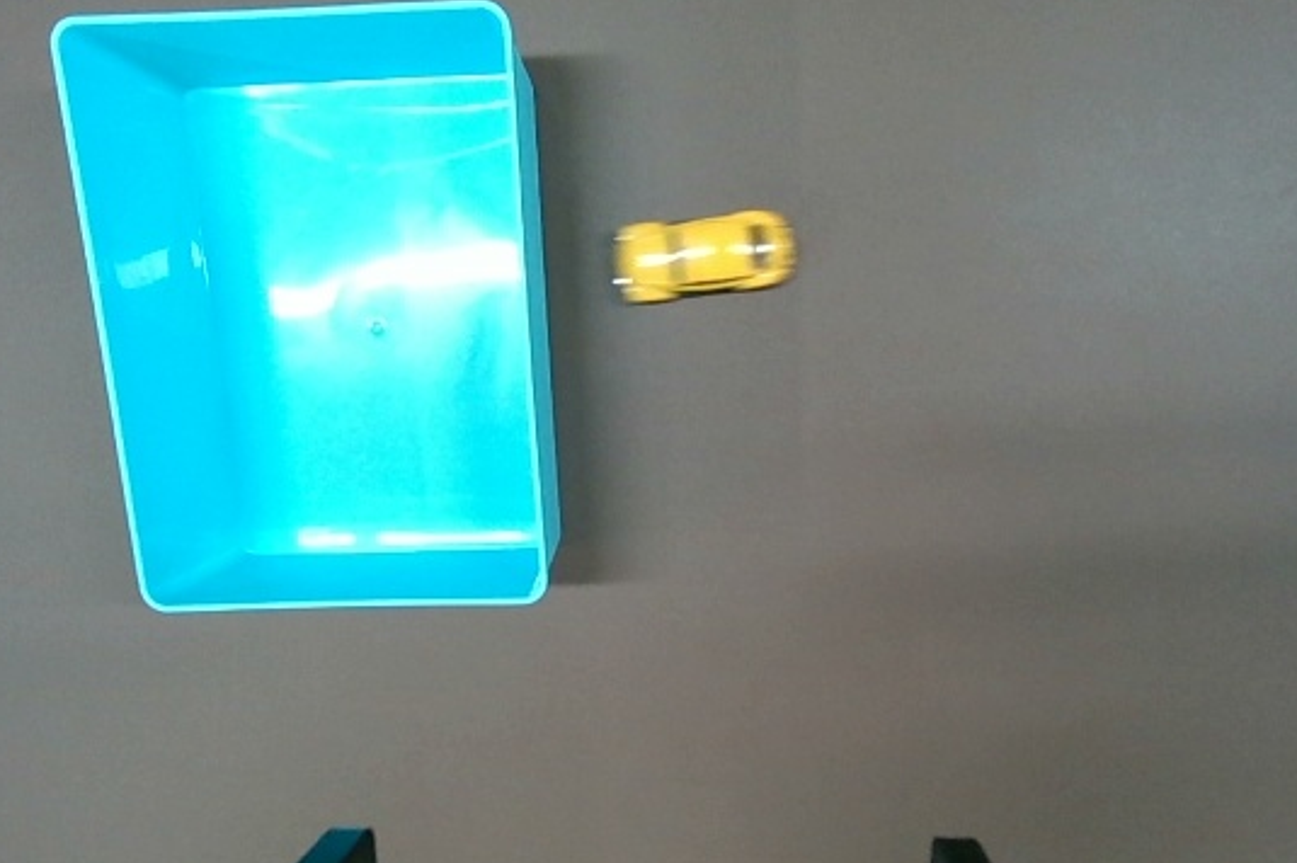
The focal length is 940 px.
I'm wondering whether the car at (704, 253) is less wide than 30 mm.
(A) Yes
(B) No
B
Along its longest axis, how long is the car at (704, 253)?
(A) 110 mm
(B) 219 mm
A
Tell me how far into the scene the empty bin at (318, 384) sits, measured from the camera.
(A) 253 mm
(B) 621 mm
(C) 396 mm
B
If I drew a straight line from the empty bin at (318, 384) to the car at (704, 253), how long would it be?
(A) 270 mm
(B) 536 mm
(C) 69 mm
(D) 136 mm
A
